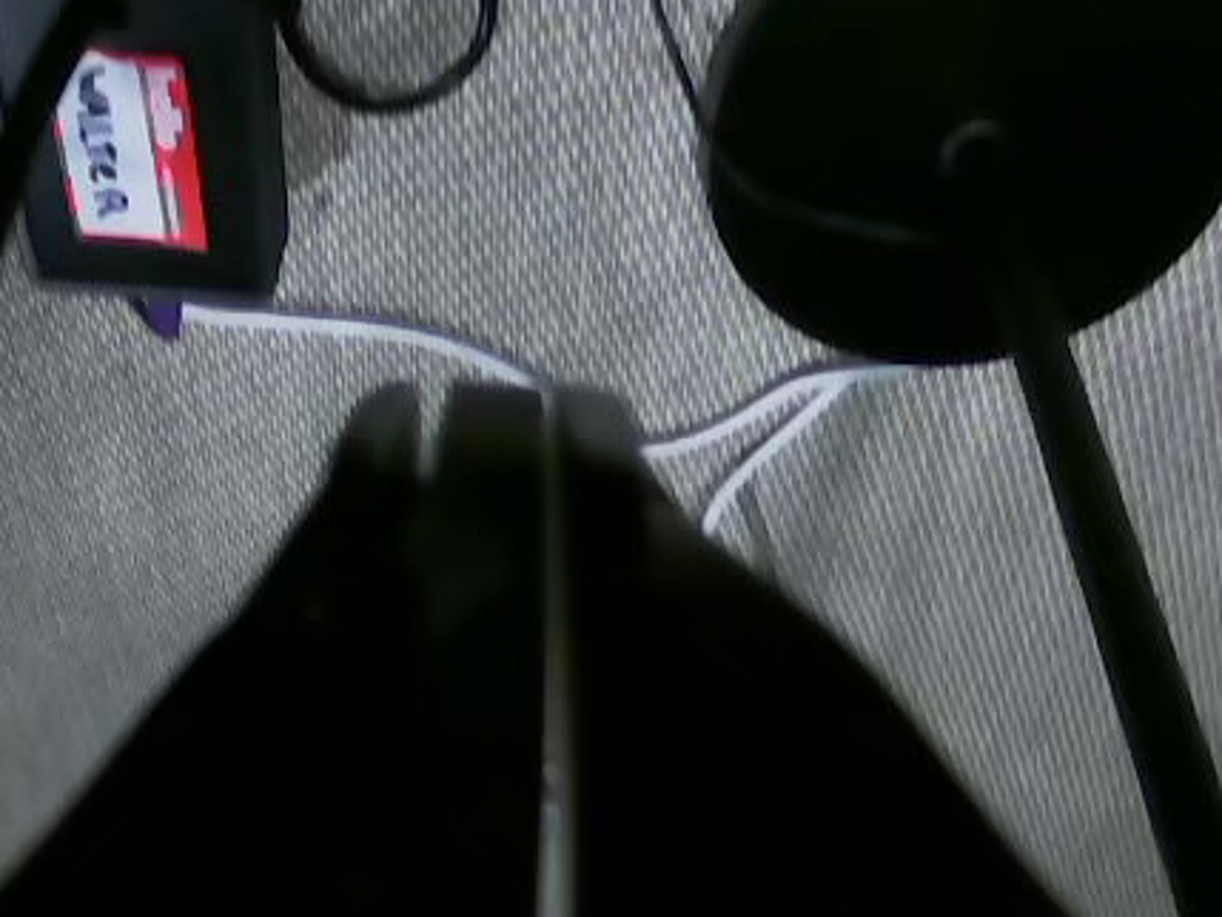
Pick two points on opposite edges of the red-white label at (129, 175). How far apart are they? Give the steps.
Physical size ≈ 6.5 cm
Opposite edges: (112, 52), (139, 247)
Size in pixels = √((139 - 112)² + (247 - 52)²) = 197 px
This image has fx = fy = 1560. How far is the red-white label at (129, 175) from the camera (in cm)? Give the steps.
Depth = focal length · physical size / size in pixels = 1560 · 6.5 / 197 = 51.5 cm
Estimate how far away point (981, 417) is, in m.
0.675
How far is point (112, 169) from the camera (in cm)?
52.7
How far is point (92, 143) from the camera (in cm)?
52.0
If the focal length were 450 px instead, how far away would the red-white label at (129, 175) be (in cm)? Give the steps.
Depth = focal length · physical size / size in pixels = 450 · 6.5 / 197 = 14.8 cm
